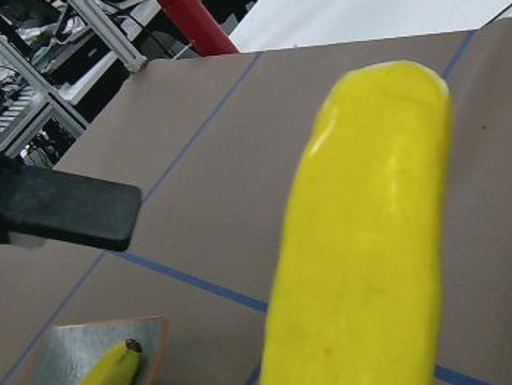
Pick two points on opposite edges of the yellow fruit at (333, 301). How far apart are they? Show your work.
True span ≈ 3.3 cm
Endpoints: (271, 296), (439, 311)
Span in the image = sqrt((439 - 271)^2 + (311 - 296)^2) = 169 px
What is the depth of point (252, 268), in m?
0.728
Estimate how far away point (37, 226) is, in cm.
20.1
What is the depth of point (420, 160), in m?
0.140
